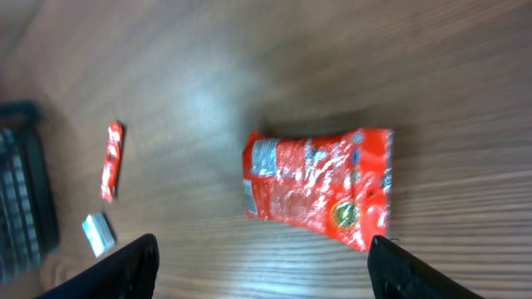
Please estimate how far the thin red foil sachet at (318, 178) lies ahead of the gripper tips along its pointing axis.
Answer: 0.147 m.
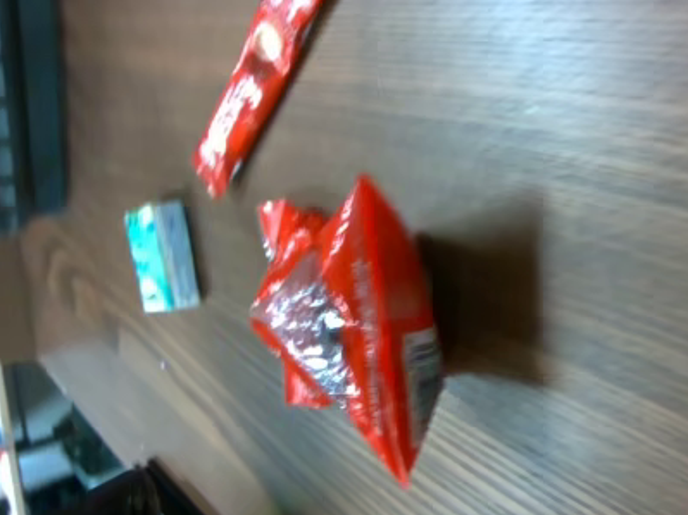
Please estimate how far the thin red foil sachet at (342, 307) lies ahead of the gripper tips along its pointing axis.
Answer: 0.103 m.
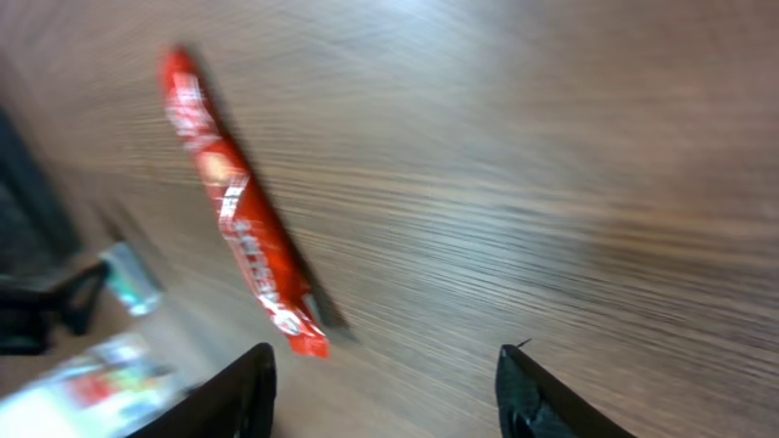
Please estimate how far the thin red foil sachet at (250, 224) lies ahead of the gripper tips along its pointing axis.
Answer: 0.093 m.
